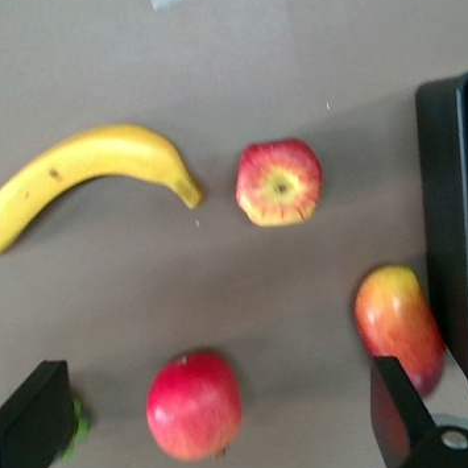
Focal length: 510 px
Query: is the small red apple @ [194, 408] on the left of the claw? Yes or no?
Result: Yes.
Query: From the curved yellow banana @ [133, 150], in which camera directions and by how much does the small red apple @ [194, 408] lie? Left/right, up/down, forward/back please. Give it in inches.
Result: Right: 1.7 in, down: 7.8 in, forward: 0.4 in.
